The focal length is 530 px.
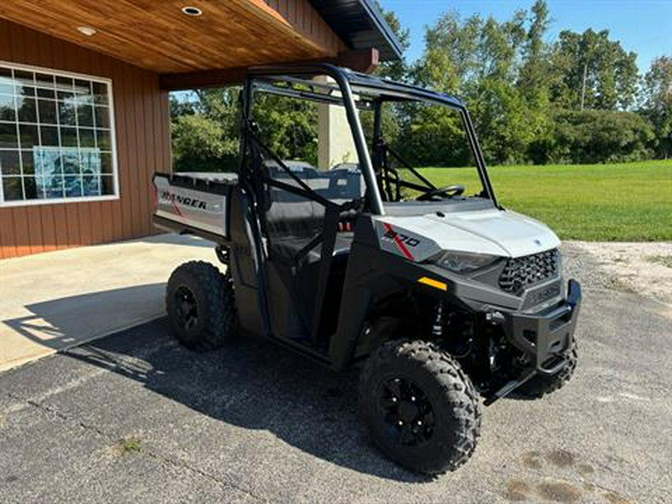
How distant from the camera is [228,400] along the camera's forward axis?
10.5 ft

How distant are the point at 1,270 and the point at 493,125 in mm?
37824

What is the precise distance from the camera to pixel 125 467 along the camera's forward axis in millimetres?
2506

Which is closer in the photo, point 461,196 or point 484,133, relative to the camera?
point 461,196

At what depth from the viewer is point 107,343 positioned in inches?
160

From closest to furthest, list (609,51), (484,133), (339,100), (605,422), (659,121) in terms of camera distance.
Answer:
(605,422), (339,100), (484,133), (659,121), (609,51)

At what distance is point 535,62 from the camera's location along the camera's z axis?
54625 mm

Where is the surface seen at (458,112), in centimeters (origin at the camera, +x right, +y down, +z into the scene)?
(83, -94, 359)

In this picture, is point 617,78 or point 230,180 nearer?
point 230,180

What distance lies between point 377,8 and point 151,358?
5.40 m

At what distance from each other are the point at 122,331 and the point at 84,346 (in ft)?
1.22

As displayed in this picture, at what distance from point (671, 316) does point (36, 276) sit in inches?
263

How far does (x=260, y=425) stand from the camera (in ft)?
9.61

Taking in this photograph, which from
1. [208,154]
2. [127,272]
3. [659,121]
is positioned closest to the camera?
[127,272]

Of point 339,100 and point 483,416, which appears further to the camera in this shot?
point 339,100

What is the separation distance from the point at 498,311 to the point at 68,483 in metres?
2.10

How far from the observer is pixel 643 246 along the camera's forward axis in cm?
847

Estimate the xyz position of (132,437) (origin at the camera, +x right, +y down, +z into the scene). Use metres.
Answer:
(-1.06, 0.97, 2.76)

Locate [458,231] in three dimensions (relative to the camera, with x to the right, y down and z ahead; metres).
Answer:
(0.59, -0.10, 2.56)

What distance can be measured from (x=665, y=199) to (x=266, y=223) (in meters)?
14.9

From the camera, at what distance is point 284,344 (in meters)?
3.25

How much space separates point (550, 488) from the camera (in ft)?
7.98

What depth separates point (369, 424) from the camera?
8.80 feet
